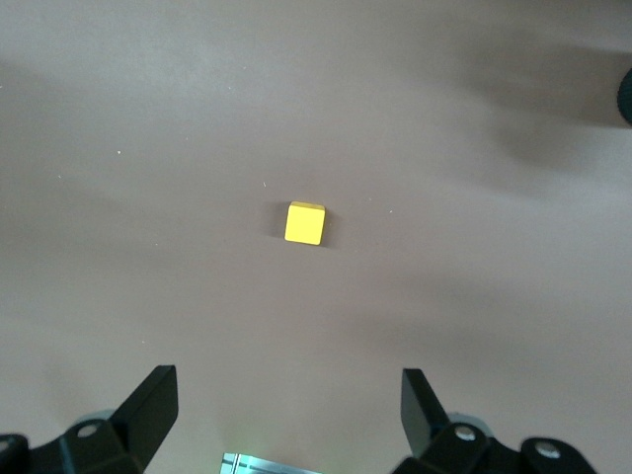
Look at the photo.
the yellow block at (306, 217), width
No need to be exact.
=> The yellow block at (306, 217) measures 0.05 meters across.
